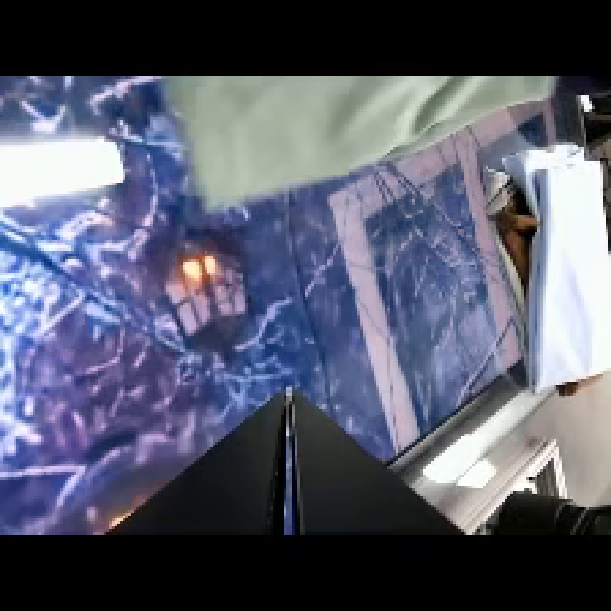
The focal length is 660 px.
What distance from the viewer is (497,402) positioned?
0.908 m

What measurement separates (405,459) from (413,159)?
0.365 metres

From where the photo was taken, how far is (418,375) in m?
0.799

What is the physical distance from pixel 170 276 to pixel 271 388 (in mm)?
152

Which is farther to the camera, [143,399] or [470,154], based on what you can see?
[470,154]

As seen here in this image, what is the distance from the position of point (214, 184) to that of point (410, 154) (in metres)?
0.318

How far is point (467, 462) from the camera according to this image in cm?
83.1

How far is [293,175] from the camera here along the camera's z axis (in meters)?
0.657

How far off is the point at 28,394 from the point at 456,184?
2.055 feet

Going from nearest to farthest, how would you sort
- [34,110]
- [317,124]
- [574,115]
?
[34,110]
[317,124]
[574,115]

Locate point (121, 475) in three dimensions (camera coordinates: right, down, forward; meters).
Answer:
(-0.128, 0.125, 0.513)

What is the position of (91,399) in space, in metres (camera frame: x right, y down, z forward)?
(-0.147, 0.064, 0.497)

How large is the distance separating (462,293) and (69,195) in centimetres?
55.8

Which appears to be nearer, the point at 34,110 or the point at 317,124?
the point at 34,110

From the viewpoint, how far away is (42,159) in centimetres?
47.4

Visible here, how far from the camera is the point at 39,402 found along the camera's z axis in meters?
0.468

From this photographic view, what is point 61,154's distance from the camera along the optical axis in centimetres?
48.5

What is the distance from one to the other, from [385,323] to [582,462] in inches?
21.76

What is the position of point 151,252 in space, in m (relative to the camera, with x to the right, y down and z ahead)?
(-0.110, -0.053, 0.540)

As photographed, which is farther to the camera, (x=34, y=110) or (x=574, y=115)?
(x=574, y=115)

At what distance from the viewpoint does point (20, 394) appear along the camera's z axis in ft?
1.505

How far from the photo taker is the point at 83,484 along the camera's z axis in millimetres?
490

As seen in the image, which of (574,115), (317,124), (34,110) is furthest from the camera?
(574,115)
